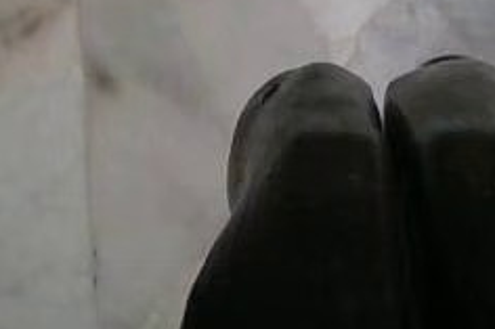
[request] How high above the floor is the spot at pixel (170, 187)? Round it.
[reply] 0 centimetres
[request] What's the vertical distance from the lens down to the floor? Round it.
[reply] 66 centimetres
